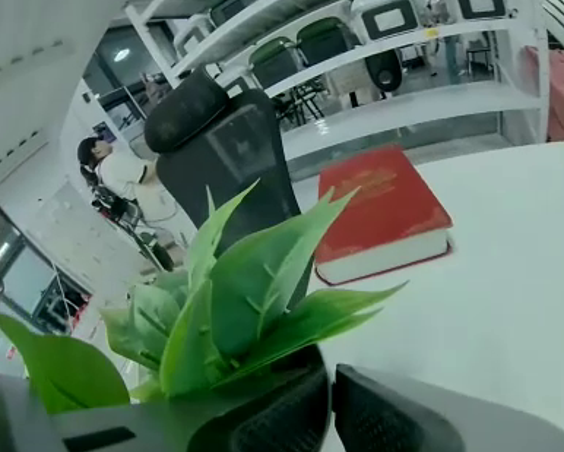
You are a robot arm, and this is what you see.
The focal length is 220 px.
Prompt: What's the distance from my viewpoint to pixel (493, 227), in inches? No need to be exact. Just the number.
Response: 8

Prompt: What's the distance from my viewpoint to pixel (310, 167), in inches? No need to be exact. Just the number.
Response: 83

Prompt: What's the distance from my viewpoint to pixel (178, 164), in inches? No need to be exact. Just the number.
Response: 30

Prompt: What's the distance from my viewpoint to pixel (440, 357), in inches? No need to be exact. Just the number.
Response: 6

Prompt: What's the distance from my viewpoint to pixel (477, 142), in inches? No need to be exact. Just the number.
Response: 50

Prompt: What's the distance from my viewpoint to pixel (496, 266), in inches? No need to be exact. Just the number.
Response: 7

